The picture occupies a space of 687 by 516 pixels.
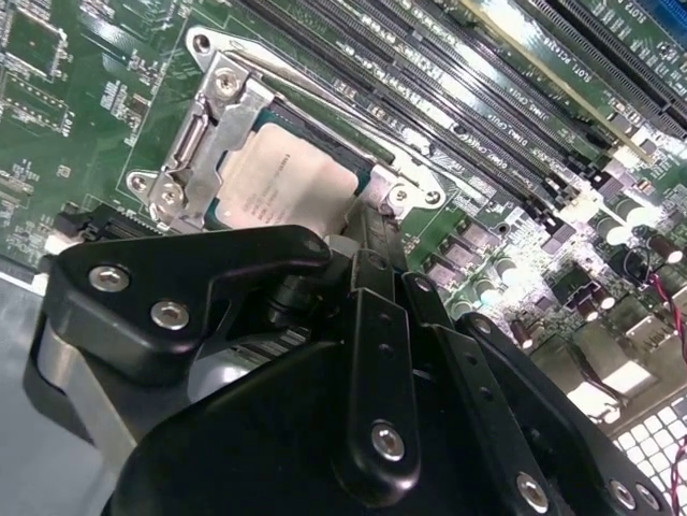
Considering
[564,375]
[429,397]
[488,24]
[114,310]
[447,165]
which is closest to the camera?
[114,310]

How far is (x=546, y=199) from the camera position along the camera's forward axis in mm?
153

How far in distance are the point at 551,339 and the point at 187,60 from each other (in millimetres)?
189

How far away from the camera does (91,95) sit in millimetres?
143

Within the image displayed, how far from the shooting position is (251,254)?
0.096m

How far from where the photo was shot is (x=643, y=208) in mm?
155

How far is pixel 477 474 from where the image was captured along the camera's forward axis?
0.069 m

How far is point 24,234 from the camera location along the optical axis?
170 millimetres

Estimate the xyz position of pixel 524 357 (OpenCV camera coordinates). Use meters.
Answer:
(0.048, 0.027, 0.112)

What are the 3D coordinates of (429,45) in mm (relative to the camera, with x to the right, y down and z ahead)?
(28, -66, 133)

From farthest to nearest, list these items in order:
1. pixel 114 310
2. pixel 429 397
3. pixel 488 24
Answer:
pixel 488 24 > pixel 429 397 > pixel 114 310

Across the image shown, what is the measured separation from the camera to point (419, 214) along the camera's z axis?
0.541 feet

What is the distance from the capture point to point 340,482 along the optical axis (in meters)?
0.061

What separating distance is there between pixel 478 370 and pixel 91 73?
14.9 cm

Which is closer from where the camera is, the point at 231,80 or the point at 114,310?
the point at 114,310

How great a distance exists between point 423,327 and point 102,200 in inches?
5.21

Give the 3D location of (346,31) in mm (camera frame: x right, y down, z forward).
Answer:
(1, -69, 131)

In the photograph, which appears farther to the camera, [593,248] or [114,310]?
[593,248]

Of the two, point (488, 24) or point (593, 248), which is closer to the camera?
point (488, 24)

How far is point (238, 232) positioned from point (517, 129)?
0.104m

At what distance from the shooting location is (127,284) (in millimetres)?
71

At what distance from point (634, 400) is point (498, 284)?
7.4 cm

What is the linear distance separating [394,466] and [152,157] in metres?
0.138
